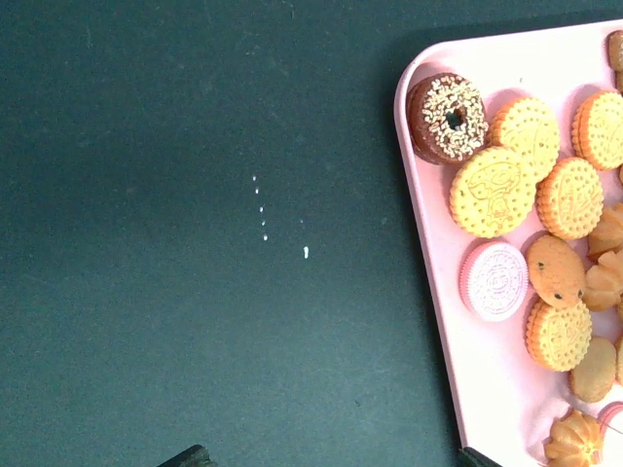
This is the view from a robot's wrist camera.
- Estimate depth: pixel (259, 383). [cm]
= 19.6
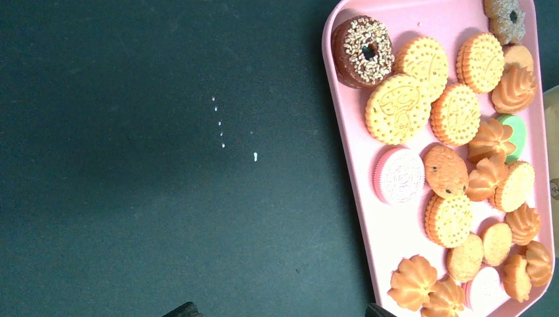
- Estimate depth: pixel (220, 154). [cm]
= 16.5
